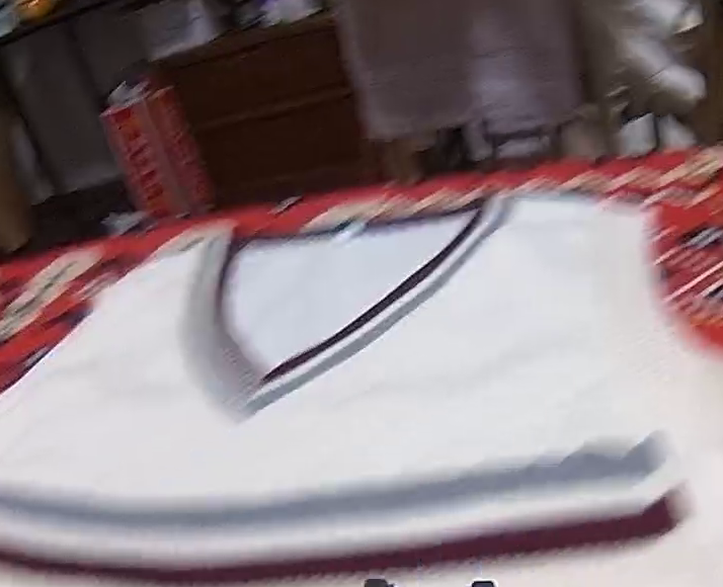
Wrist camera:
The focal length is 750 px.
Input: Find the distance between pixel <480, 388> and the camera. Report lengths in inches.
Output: 11.9 inches
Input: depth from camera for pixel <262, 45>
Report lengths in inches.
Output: 67.8 inches
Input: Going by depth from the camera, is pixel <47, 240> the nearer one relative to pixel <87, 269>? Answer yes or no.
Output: no
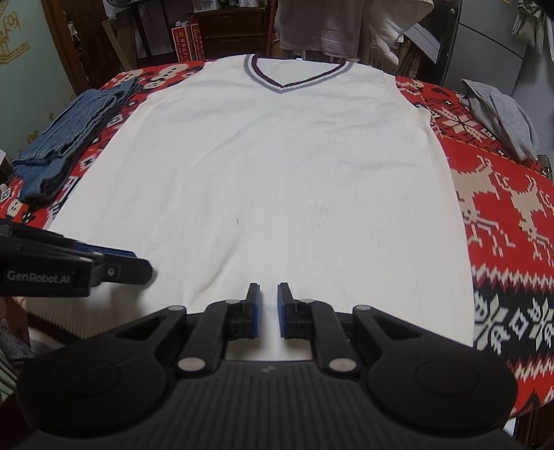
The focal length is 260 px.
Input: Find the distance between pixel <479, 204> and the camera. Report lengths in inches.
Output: 8.3 inches
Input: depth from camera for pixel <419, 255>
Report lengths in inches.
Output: 7.0 inches
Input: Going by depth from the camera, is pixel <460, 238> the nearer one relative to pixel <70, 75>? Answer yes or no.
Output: yes
